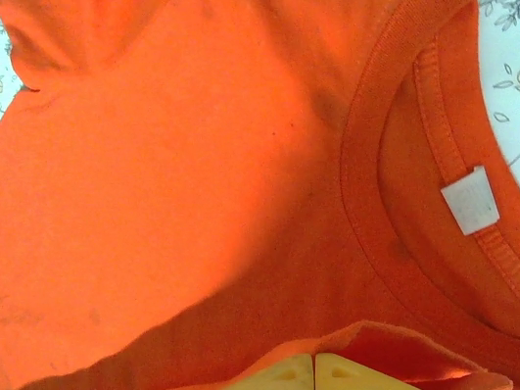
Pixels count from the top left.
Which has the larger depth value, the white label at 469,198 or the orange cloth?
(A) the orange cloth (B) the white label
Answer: (A) the orange cloth
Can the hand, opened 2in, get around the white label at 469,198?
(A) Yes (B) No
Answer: (A) Yes
